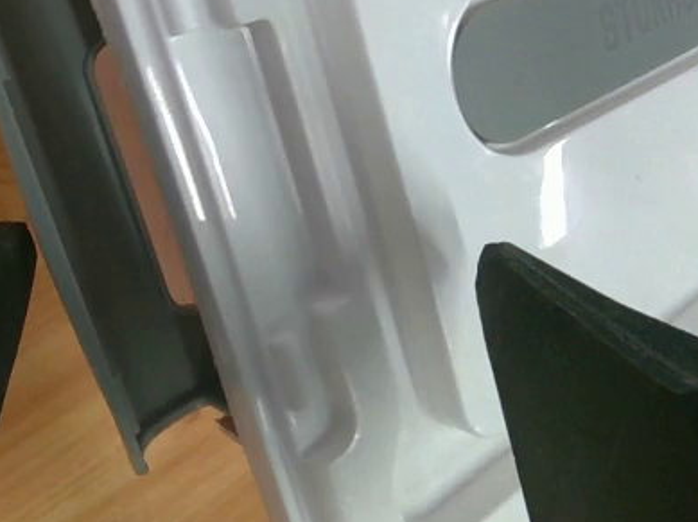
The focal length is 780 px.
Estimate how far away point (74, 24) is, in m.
0.143
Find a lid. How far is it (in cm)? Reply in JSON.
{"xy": [501, 8], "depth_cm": 16.3}
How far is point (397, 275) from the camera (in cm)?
15.2
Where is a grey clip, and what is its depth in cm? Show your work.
Pixel: (36, 34)
Endpoints: (33, 223), (132, 189)
Apparent size = √((132 - 33)² + (223 - 189)²) = 105 px
True size ≈ 2.0 cm
Depth = focal length × true size / apparent size = 780 × 2.0 / 105 = 14.9 cm
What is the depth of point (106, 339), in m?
0.143
